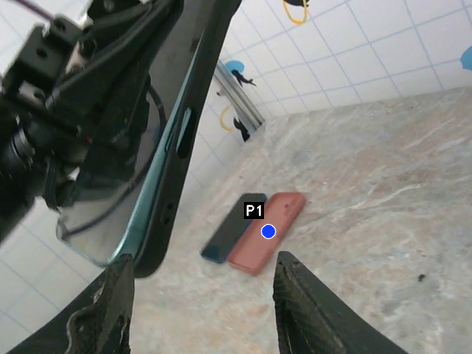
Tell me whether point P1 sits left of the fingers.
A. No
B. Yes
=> A
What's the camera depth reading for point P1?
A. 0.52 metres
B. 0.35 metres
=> A
